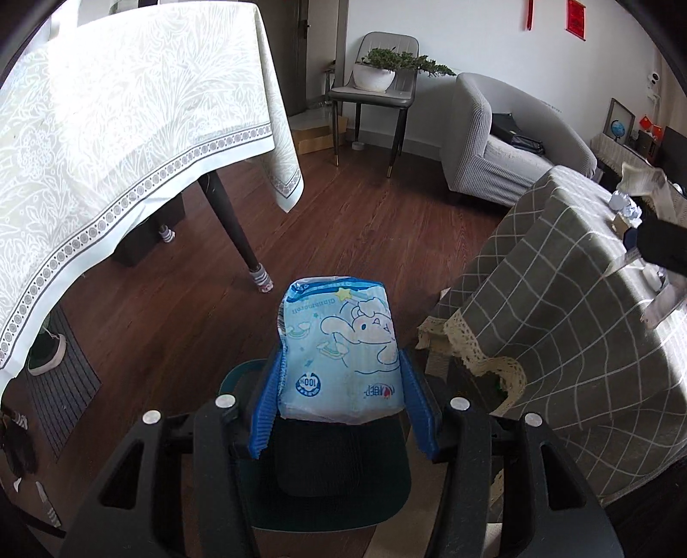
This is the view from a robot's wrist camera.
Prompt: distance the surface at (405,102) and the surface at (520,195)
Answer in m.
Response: 0.681

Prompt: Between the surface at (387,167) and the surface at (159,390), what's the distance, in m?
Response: 1.348

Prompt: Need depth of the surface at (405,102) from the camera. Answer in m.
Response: 1.004

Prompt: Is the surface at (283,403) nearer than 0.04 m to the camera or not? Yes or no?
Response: no

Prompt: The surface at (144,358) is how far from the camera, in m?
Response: 0.572

